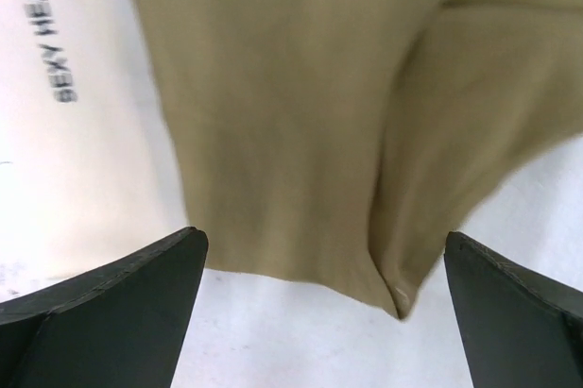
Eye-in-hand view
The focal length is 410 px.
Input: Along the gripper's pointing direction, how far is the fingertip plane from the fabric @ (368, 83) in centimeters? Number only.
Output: 5.4
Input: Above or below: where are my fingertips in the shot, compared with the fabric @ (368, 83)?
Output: below
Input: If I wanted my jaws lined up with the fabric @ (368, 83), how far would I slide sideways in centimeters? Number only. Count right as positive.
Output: +1.7
